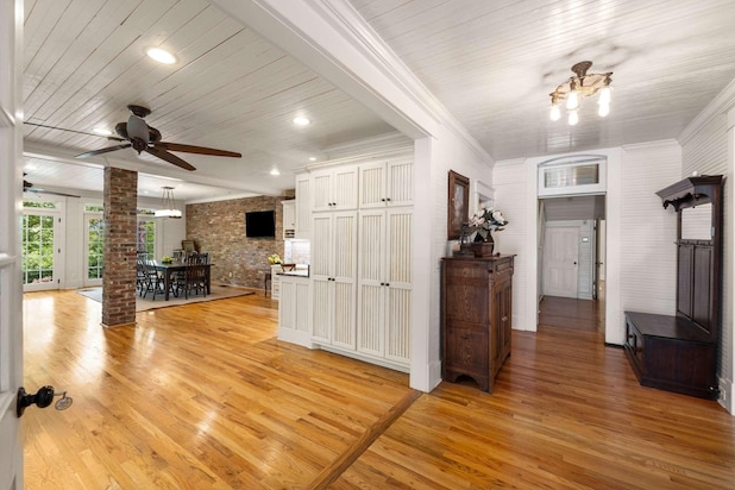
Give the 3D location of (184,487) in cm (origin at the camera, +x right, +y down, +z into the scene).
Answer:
(-100, 132, 178)

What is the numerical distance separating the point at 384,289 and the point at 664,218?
3.51 m

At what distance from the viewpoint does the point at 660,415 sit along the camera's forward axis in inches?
99.1

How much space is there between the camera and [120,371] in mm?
3246

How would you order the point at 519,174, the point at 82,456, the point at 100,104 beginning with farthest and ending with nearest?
the point at 519,174 → the point at 100,104 → the point at 82,456

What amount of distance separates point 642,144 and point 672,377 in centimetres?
273

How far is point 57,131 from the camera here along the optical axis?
380 centimetres

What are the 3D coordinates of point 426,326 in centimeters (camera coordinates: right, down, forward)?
(52, 73, 290)

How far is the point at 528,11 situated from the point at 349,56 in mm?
991

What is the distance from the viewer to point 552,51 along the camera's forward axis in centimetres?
207

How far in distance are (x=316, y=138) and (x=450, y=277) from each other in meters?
2.33

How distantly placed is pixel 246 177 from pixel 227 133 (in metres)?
2.66

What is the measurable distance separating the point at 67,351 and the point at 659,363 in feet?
20.4

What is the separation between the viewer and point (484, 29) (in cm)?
186

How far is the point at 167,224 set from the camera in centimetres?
1005

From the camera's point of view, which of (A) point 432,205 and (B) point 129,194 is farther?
(B) point 129,194

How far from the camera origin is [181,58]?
226 centimetres

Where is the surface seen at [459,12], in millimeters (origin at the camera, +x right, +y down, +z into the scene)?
(497, -1256, 1734)

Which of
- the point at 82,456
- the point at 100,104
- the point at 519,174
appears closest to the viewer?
the point at 82,456

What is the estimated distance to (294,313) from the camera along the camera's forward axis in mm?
4196

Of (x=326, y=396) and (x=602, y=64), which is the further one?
(x=326, y=396)

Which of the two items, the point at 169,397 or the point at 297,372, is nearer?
the point at 169,397

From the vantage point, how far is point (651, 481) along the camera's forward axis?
6.06 ft
